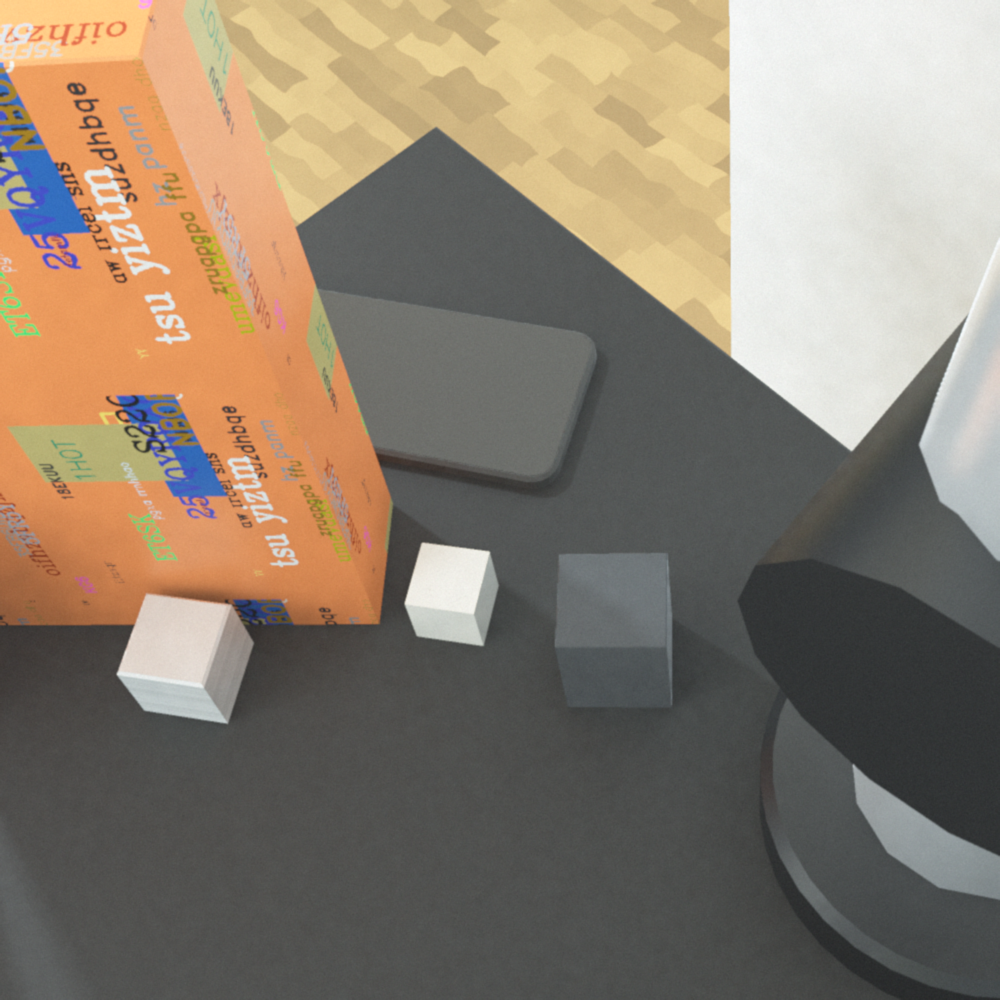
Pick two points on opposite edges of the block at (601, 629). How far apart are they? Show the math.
Physical size ≈ 3.9 cm
Endpoints: (556, 629), (671, 629)
Size in pixels = 671 − 556 = 115 px
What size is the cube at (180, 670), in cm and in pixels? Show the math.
Physical size ≈ 4.6 cm
Endpoints: (167, 713), (203, 601)
Size in pixels = √((203 − 167)² + (713 − 601)²) = 118 px
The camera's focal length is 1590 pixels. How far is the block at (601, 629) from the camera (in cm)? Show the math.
Distance = focal length × physical size / size in pixels = 1590 × 3.9 / 115 = 53.9 cm
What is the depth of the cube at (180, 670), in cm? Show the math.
Distance = focal length × physical size / size in pixels = 1590 × 4.6 / 118 = 62.0 cm
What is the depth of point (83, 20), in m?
0.373
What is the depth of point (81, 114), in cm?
38.1
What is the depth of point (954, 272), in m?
0.853
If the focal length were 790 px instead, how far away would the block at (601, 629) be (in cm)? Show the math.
Distance = focal length × physical size / size in pixels = 790 × 3.9 / 115 = 26.8 cm
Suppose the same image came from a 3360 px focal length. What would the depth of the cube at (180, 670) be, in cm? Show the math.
Distance = focal length × physical size / size in pixels = 3360 × 4.6 / 118 = 131.0 cm
